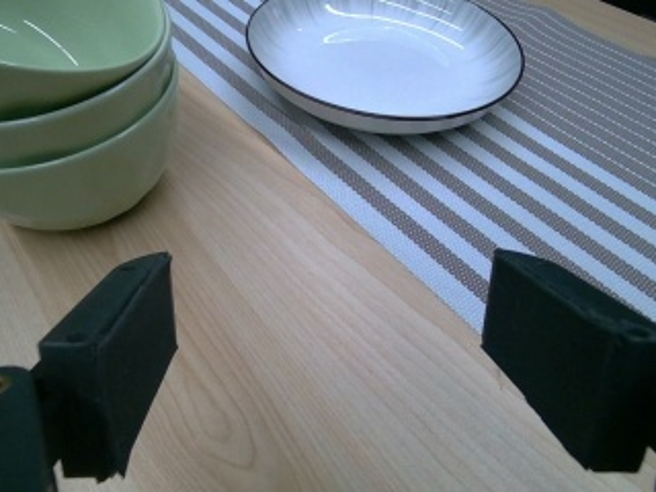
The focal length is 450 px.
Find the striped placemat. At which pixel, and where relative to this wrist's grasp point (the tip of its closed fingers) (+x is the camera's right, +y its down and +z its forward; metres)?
[577,185], offset (0.146, -0.042, 0.160)

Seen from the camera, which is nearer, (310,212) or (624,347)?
(624,347)

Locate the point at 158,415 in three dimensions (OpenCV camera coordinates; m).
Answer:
(-0.066, 0.066, 0.169)

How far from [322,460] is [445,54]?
0.29 meters

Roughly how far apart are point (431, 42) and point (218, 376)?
11.48 inches

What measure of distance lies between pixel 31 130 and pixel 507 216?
8.97 inches

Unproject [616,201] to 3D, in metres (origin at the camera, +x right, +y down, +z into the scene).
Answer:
(0.164, -0.025, 0.268)

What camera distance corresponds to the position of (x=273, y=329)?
0.645ft

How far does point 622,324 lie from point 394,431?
0.406 ft

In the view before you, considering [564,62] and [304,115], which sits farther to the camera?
[564,62]

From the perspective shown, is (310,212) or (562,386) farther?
(310,212)

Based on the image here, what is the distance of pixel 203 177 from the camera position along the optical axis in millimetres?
248

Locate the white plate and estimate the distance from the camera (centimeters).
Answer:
(386, 56), 33.4 centimeters

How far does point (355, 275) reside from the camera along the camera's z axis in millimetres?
218

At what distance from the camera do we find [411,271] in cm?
22.3

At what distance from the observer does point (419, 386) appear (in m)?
0.19

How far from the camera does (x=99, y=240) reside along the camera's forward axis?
21.5 centimetres

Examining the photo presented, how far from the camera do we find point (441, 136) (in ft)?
0.95

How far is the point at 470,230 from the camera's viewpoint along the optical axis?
24.3 centimetres
